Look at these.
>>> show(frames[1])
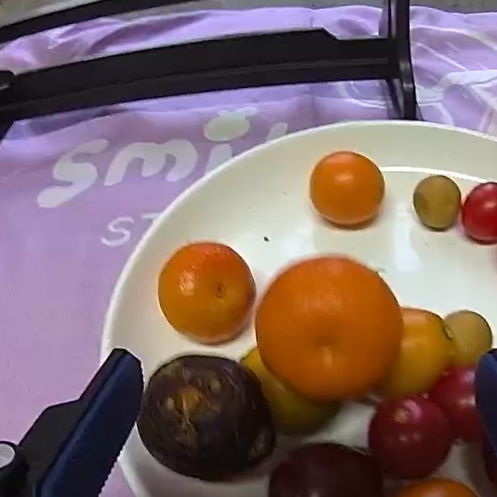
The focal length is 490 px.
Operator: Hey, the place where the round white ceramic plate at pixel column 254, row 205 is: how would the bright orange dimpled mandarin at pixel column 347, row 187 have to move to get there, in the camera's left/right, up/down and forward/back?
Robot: left by 1.9 inches; down by 0.3 inches; forward by 0.7 inches
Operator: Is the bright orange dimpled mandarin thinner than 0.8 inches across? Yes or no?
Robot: no
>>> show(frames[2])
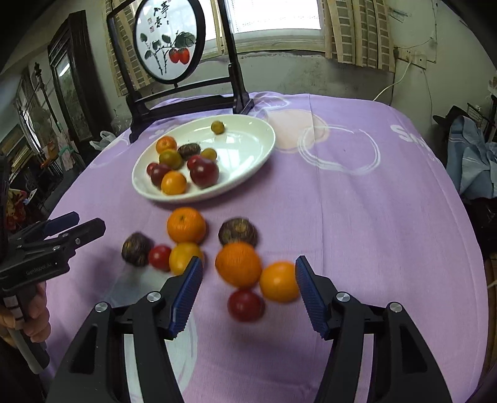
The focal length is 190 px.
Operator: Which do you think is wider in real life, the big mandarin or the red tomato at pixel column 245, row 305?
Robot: the big mandarin
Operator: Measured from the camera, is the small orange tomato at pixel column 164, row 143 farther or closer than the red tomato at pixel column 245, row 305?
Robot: farther
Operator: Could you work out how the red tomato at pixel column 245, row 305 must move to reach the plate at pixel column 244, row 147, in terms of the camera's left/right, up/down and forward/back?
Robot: left by 0.2 inches; up by 7.5 inches; forward by 7.1 inches
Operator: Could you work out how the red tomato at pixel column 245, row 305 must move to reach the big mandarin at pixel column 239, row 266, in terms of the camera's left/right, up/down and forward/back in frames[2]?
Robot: left by 0.2 inches; up by 1.3 inches; forward by 0.4 inches
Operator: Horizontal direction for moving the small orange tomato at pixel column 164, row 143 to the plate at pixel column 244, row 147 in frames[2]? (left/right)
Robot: right
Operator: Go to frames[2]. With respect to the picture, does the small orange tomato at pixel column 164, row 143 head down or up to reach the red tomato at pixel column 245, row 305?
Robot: down
